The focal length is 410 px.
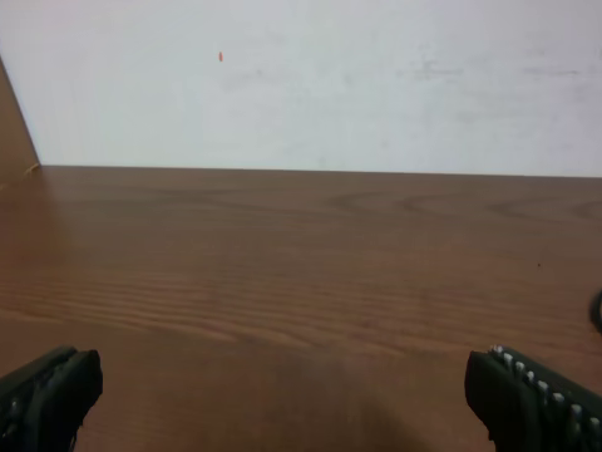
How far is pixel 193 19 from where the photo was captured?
0.55m

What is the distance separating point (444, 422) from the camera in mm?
266

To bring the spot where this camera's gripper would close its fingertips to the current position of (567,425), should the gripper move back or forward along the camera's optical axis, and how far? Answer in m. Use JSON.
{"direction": "back", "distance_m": 0.025}

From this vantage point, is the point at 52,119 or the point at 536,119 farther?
the point at 52,119

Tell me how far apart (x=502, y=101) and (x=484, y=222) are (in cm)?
18.2

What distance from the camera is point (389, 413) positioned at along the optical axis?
272mm

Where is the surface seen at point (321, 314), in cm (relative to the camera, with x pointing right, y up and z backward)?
(1.7, -7.7, -35.5)

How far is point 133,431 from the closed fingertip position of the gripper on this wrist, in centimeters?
22.4

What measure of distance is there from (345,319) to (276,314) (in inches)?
2.35

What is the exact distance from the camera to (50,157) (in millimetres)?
686

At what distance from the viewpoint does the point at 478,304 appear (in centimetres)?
36.2

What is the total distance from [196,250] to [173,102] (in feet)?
0.91

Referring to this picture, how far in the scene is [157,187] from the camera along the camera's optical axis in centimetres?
59.3

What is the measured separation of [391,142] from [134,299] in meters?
0.41

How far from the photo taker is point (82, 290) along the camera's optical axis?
1.282 feet

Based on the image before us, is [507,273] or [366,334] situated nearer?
[366,334]

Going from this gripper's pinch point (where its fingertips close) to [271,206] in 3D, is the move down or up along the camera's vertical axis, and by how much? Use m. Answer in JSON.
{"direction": "up", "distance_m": 0.059}

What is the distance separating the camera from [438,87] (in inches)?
21.56

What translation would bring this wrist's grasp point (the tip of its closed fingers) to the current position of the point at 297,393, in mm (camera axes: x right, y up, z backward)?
(2, -84, -191)

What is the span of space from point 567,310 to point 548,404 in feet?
1.09

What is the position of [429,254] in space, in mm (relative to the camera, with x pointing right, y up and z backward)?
(133, -29, -428)

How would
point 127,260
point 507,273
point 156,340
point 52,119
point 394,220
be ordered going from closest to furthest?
point 156,340 → point 507,273 → point 127,260 → point 394,220 → point 52,119

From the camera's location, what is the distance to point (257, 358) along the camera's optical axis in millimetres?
315

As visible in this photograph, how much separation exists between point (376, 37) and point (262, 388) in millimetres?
448

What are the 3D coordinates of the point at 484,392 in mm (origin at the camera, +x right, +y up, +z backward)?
(43, -39, -97)

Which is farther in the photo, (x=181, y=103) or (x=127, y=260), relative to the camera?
(x=181, y=103)

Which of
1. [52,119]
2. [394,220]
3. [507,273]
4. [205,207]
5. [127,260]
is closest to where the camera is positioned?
[507,273]
